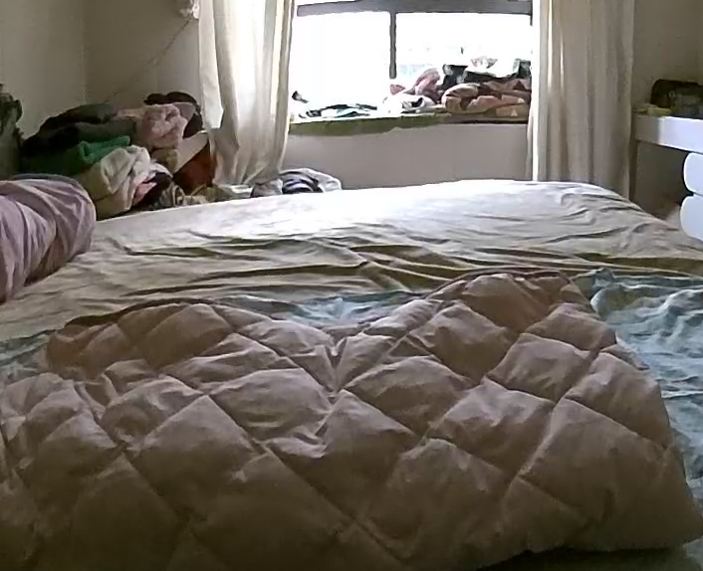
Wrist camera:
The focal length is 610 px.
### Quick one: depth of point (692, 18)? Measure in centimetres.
263.7 centimetres from the camera.

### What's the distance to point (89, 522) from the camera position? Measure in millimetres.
Depth: 340 millimetres.

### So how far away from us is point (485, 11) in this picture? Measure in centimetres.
Estimated at 340.8 centimetres.

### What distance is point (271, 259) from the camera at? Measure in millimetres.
About 1173 millimetres from the camera.

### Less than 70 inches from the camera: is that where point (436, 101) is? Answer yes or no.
No.

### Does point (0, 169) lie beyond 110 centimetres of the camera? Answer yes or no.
Yes.

